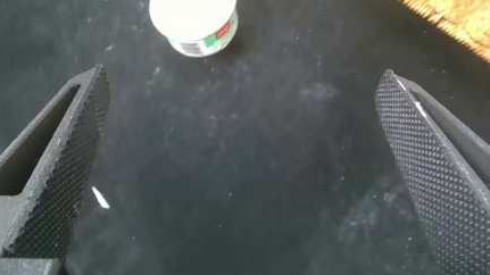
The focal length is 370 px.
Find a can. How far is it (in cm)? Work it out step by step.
Location: (192, 11)
Opposite edges: (150, 13), (234, 7)
Apparent size = sqrt((234 - 150)^2 + (13 - 7)^2) = 84 px
Real size: about 6.4 cm
Distance from the camera = focal length * real size / apparent size = 370 * 6.4 / 84 = 28.2 cm
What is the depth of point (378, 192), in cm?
24.2
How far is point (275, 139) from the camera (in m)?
0.267
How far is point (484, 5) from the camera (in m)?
0.224
